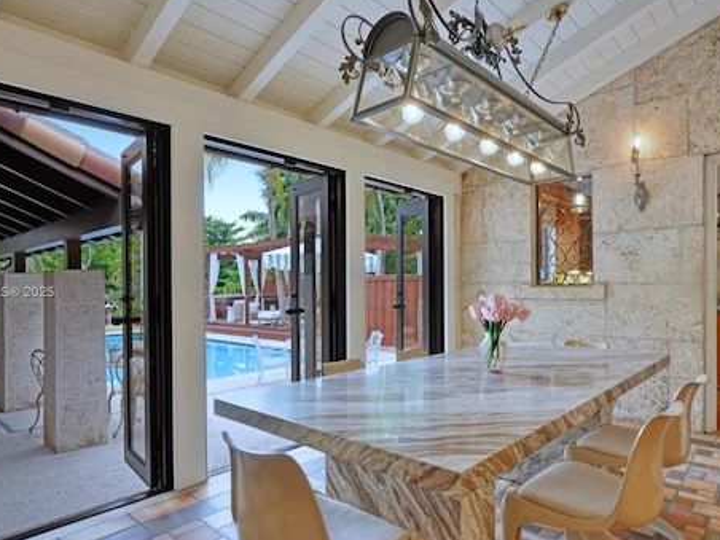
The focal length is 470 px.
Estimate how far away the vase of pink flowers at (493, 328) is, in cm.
229.5
